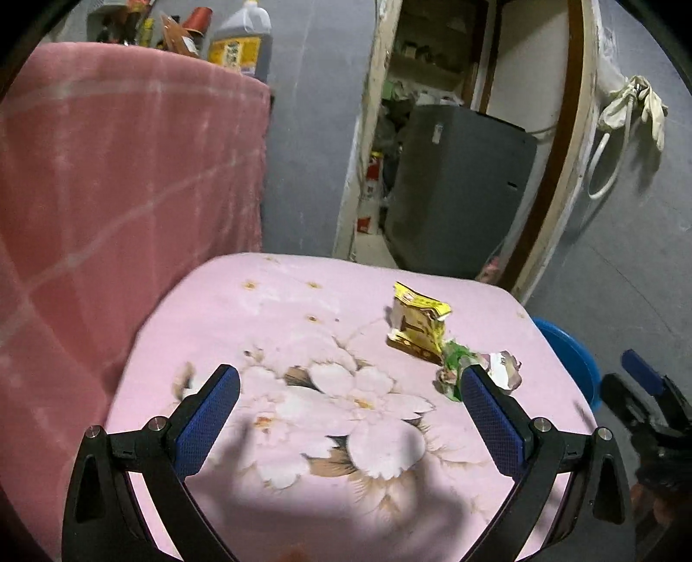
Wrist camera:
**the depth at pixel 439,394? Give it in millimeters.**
196 millimeters

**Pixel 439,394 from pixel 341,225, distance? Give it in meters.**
0.581 meters

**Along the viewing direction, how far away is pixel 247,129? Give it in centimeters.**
36.0 centimeters

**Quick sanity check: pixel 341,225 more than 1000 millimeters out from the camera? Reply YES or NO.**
NO

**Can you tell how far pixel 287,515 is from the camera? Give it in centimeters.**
10.5 centimeters

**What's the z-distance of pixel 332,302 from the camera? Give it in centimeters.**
27.1 centimeters

